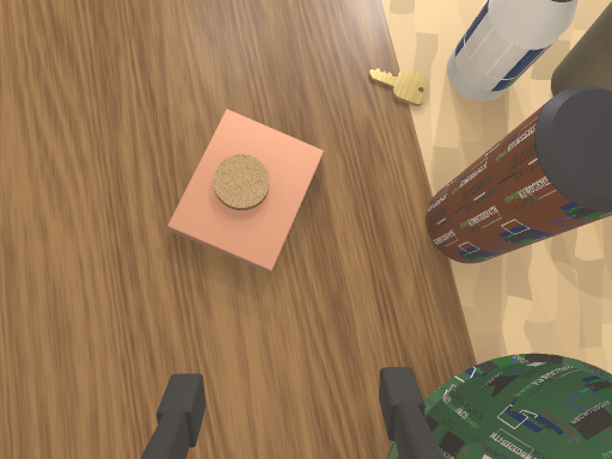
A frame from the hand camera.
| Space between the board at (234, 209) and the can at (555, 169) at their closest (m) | 0.07 |
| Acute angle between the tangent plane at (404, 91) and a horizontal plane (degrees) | 1 |
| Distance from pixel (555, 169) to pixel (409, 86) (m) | 0.17 |
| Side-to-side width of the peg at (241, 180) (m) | 0.03 |
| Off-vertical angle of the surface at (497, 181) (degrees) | 0 |
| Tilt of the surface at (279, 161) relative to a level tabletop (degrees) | 0 |
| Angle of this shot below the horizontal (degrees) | 76 |
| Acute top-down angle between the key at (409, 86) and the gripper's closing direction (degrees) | 21 |
